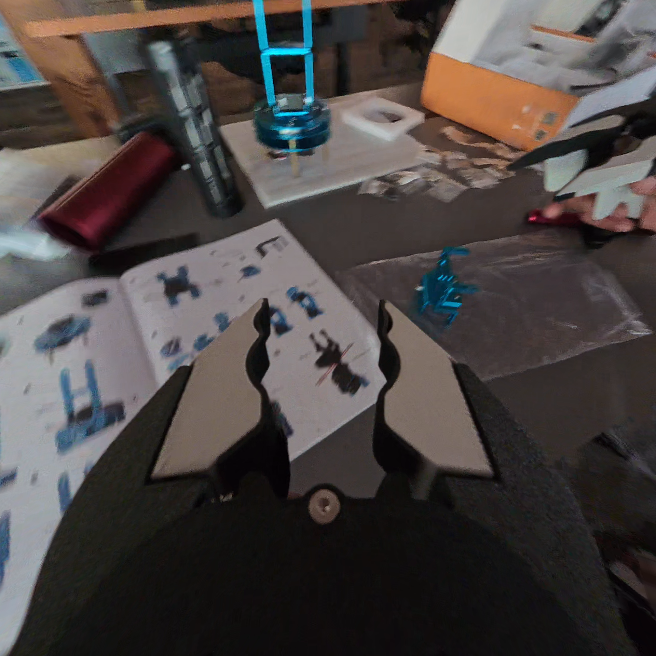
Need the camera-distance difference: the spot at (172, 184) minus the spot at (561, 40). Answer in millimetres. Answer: -152
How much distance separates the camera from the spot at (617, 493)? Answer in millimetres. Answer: 217
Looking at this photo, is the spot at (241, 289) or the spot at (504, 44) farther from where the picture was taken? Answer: spot at (504, 44)
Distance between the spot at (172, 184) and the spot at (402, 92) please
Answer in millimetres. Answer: 562
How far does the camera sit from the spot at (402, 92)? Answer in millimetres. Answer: 636
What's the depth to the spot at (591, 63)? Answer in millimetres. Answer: 517
